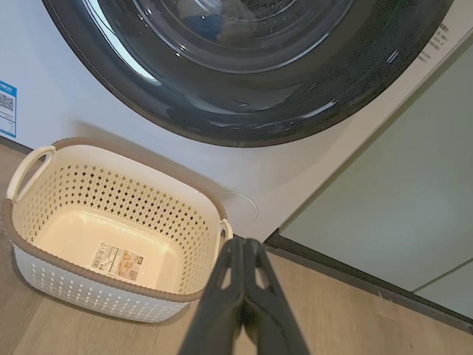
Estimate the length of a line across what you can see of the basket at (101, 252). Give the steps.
True span ≈ 23.7 cm
Endpoints: (78, 305), (141, 163)
Span in pixels = √((141 - 78)² + (305 - 163)²) = 155 px
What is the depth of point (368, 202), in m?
0.609
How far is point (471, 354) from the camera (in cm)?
92.1
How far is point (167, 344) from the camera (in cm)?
51.7
